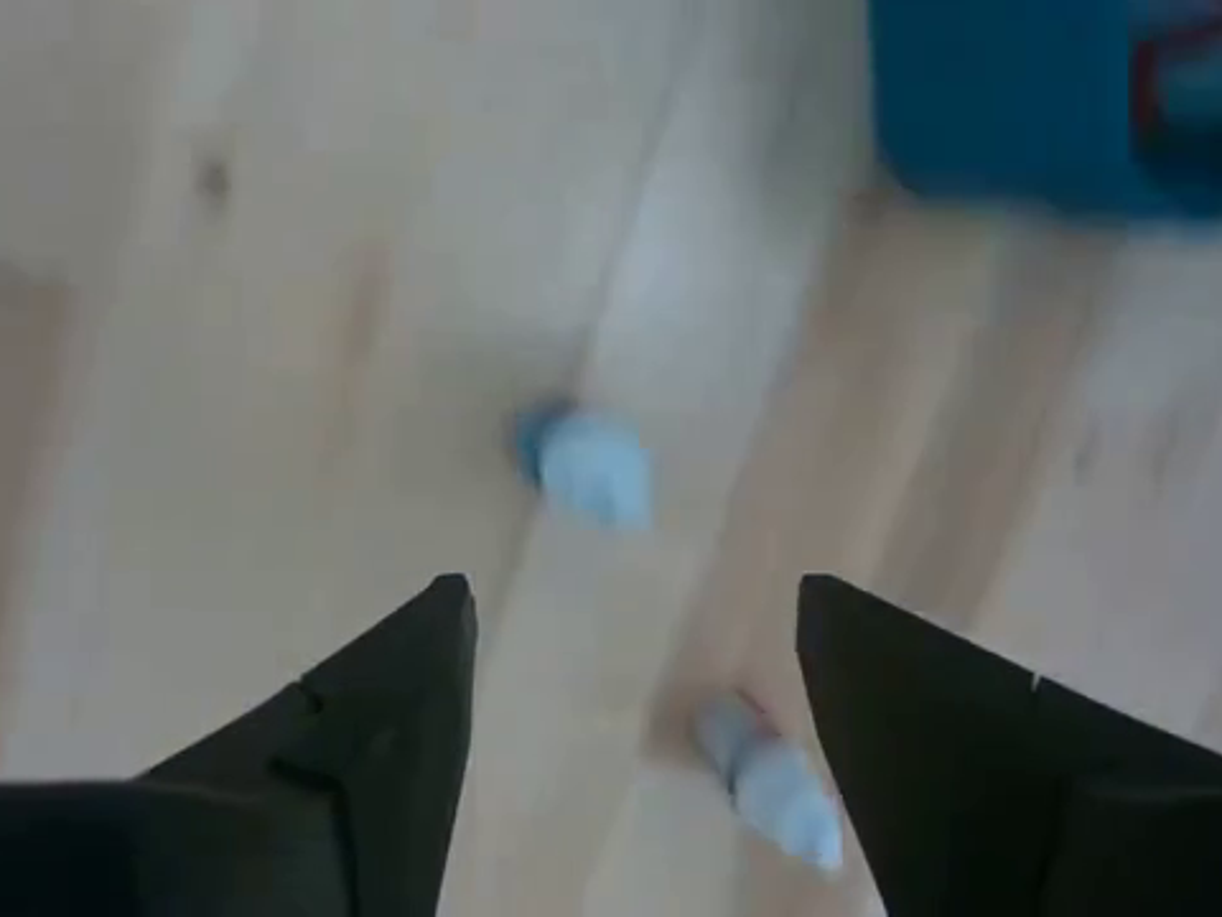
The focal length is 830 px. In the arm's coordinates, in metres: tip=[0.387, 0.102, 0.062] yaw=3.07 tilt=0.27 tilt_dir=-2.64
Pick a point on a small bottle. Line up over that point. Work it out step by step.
Small bottle: at (787, 806)
Where the gripper would land: (564, 518)
Gap right in the image ≈ 0.047 m
Gap up in the image ≈ -0.064 m
Image right, in the arm's axes = (cos(yaw), sin(yaw)) = (cos(3.07), sin(3.07)) = (-0.997, 0.072)
Image up, in the arm's axes = (-sin(yaw), cos(yaw)) = (-0.072, -0.997)
Move = gap right · image right + gap up · image up = 0.047 · (-0.997, 0.072) + (-0.064) · (-0.072, -0.997) = (-0.042, 0.067) m
Target = tip + move = (0.387, 0.102) + (-0.042, 0.067) = (0.345, 0.169) m
Length of the move = √((-0.042)² + 0.067²) = 0.079 m
Lined up before the move (within 0.02 m)? 0.079 ≥ 0.02, so no
